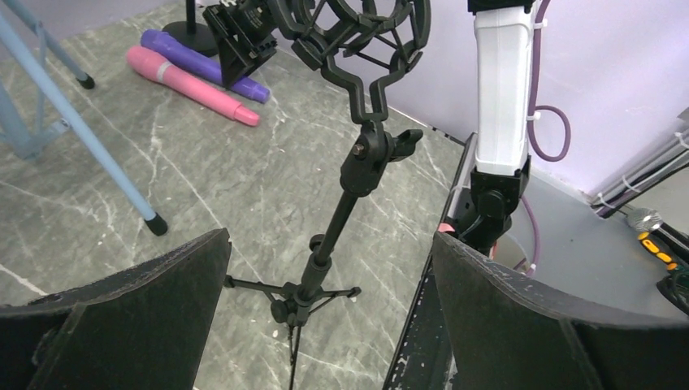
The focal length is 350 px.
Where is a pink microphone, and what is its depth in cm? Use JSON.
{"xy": [147, 61], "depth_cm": 56.0}
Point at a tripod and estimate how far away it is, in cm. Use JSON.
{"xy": [379, 149], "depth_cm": 18.4}
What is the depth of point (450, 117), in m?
0.76
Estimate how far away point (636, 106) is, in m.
0.60
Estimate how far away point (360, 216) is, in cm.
53.2
